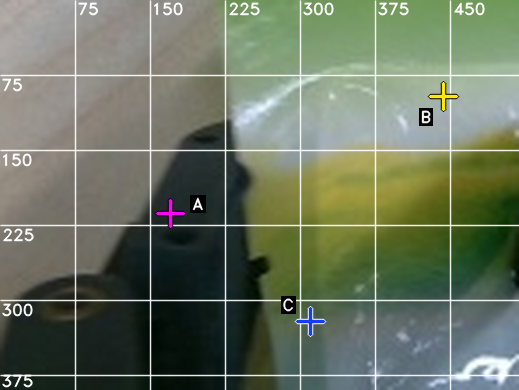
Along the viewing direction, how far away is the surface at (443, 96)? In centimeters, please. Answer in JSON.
{"value_cm": 9.8}
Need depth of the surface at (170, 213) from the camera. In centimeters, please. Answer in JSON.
{"value_cm": 8.1}
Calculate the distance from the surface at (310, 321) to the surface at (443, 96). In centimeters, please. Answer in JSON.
{"value_cm": 3.4}
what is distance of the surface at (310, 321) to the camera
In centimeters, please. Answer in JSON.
{"value_cm": 9.8}
